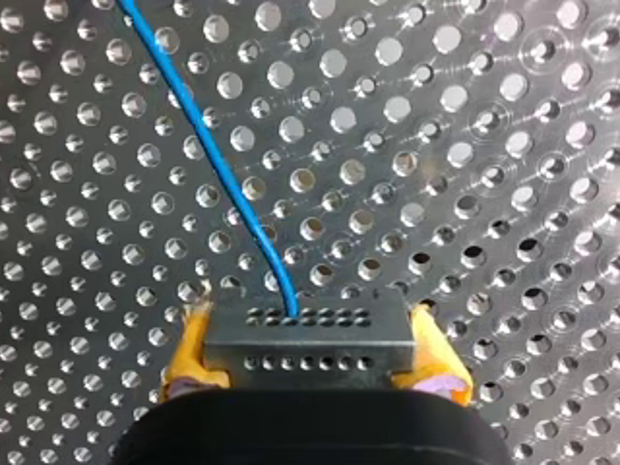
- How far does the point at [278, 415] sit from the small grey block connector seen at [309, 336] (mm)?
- 35mm
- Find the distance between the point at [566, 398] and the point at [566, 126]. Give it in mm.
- 110mm
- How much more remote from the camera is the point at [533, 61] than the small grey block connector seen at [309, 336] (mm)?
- 88mm
